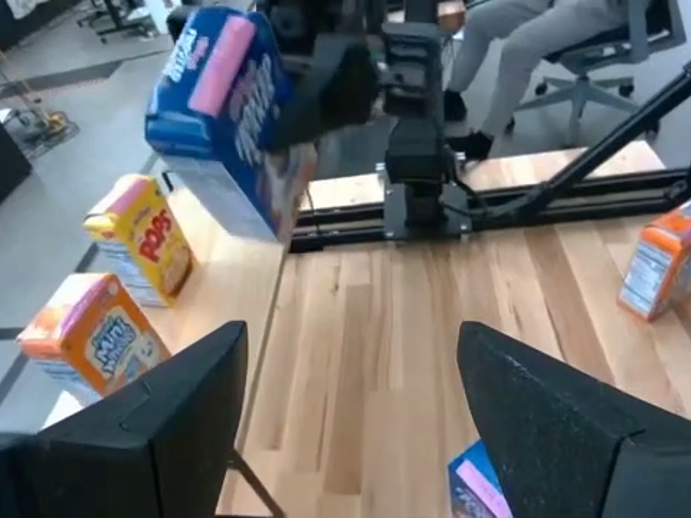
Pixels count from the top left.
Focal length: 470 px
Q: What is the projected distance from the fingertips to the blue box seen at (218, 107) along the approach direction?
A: roughly 0.115 meters
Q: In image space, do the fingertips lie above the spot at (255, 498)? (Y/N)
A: Y
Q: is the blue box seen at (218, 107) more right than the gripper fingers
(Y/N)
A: N
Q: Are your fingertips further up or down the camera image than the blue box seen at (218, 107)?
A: down
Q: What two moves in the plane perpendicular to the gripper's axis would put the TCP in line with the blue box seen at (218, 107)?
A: left: 0.053 meters, then up: 0.050 meters
